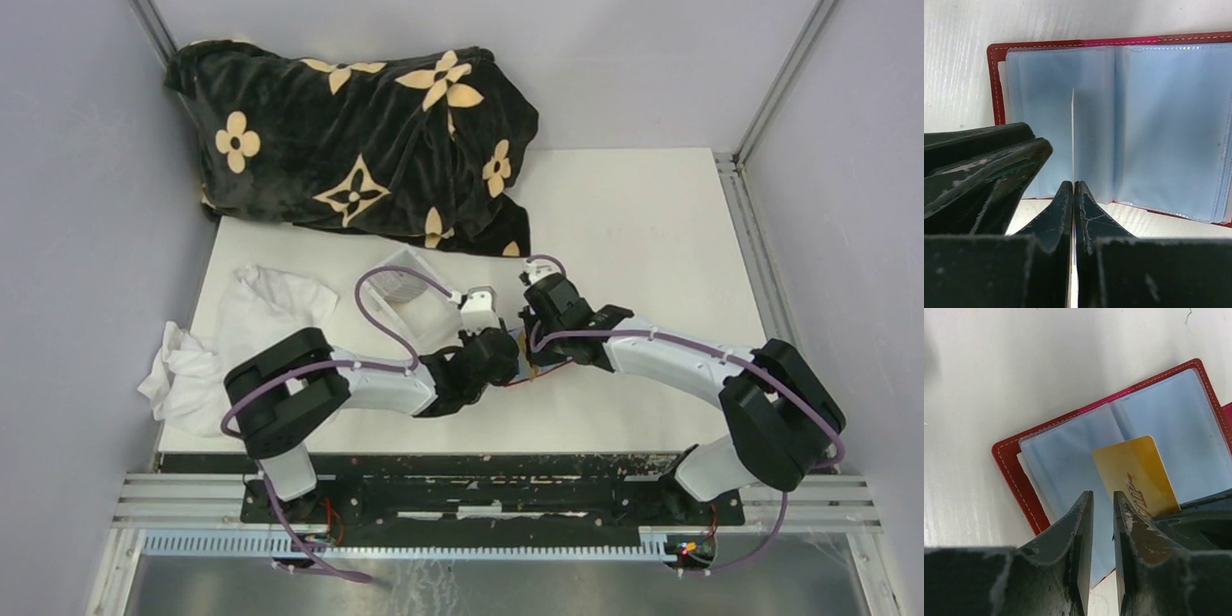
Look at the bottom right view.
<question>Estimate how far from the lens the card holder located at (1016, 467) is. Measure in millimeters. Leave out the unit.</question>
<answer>164</answer>
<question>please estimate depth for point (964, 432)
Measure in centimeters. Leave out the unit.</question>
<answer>15.8</answer>
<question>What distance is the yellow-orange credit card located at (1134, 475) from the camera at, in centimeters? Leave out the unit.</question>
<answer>14.4</answer>
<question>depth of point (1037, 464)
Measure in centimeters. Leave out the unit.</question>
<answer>16.8</answer>
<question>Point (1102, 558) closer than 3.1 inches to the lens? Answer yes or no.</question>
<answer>No</answer>
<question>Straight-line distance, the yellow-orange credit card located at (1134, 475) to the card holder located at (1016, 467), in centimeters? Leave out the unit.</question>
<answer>6.8</answer>
